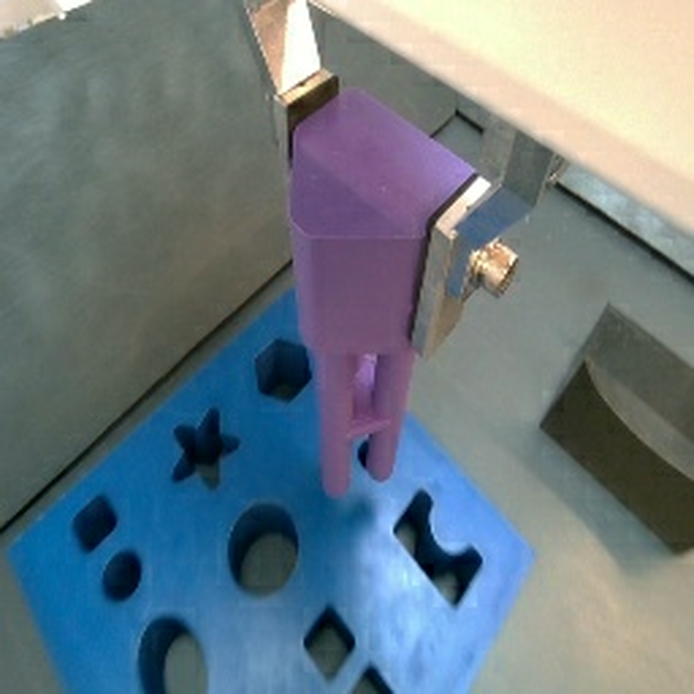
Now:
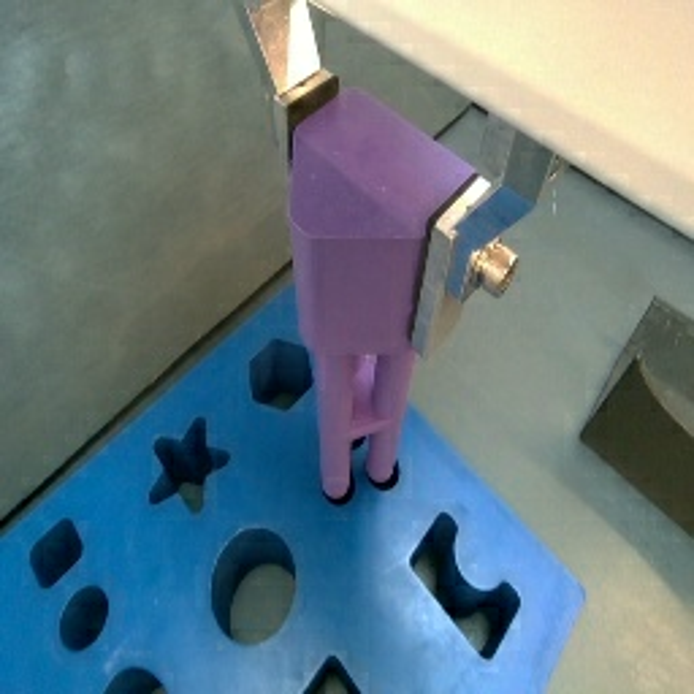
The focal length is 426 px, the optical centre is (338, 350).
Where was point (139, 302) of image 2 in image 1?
[153, 302]
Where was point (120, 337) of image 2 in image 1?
[137, 334]
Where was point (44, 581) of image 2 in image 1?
[86, 546]
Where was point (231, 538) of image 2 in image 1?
[244, 510]
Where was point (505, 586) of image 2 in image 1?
[471, 550]
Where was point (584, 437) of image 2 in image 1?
[543, 426]
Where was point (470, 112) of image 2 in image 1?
[455, 120]
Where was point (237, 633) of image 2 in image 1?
[249, 587]
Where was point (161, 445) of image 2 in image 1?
[180, 432]
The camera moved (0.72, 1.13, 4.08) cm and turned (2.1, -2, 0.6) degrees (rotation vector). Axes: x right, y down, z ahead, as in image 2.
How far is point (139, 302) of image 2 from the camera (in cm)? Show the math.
Match in image 1: (153, 302)
Lens distortion: small, but non-square pixels can throw off triangulation
Depth by eye ≈ 31.2 cm
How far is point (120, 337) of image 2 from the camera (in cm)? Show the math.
Match in image 1: (137, 334)
Lens distortion: small
Corrected for the turn = (137, 334) rotated by (-2.1, 2, -0.6) degrees = (155, 352)
Disparity in x = 155 - 120 = 35 px
Pixels from centre = 155 - 338 = -183 px
Depth = (focal length × move right - pixels from centre × move ahead) / disparity = (426 × 0.72 - (-183) × 4.08) / 35 = (306.72 - (-746.64)) / 35 = 1053.36 / 35 = 30.1 cm
